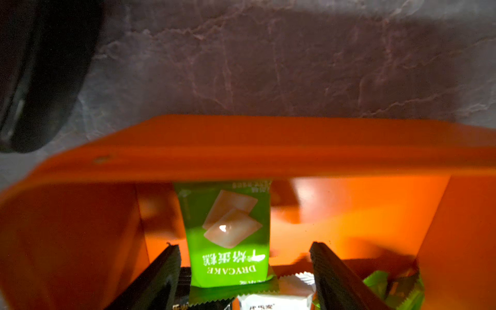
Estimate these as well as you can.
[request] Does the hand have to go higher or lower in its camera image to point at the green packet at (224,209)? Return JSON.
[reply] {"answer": "up"}
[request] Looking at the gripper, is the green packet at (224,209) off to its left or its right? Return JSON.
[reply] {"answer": "left"}
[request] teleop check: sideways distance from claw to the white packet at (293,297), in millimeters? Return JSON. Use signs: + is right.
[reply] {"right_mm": 30}
